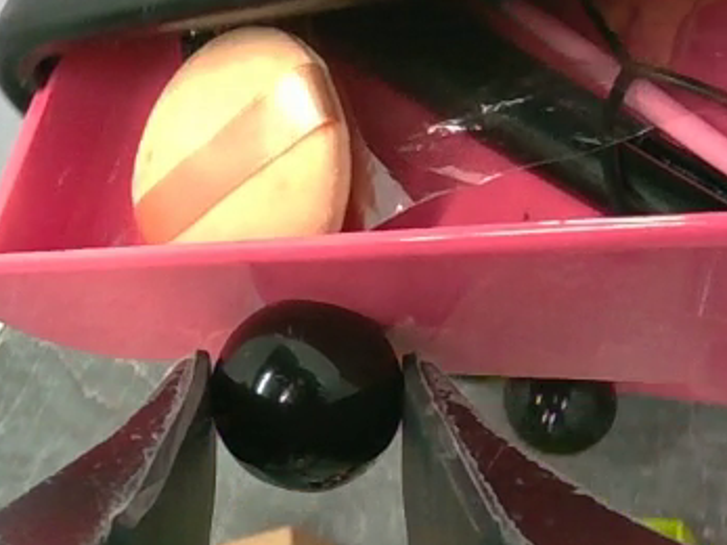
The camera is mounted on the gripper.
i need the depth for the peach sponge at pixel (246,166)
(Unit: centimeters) 16.6cm
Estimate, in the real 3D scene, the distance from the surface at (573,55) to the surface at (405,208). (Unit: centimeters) 4.1cm
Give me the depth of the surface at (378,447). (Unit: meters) 0.136m
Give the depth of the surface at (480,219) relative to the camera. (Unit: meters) 0.170m
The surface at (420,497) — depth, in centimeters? 11.6cm
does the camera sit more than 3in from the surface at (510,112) Yep
